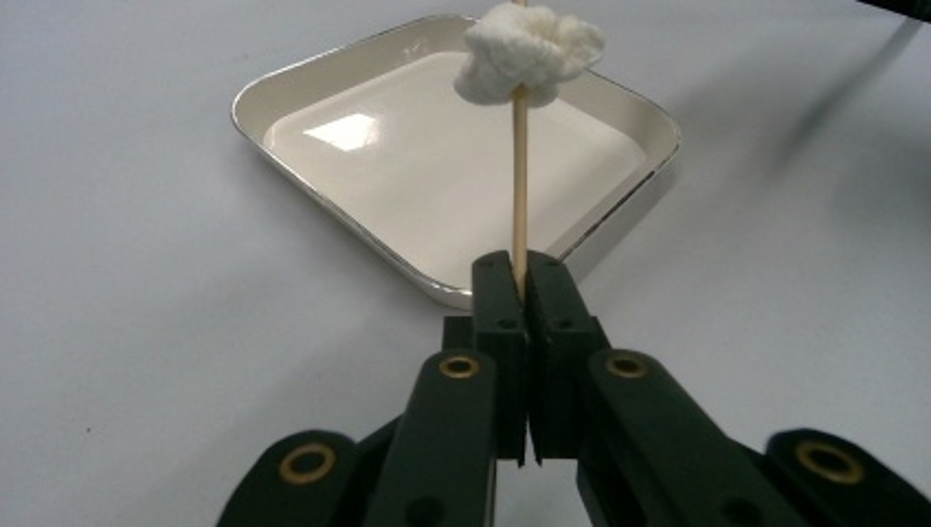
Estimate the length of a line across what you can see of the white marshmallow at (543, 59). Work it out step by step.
Actual span ≈ 2.8 cm
Edges: (472, 50), (590, 65)
Span in the image = √((590 - 472)² + (65 - 50)²) = 119 px
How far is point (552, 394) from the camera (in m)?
0.076
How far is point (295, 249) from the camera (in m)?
0.170
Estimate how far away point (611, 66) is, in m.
0.282
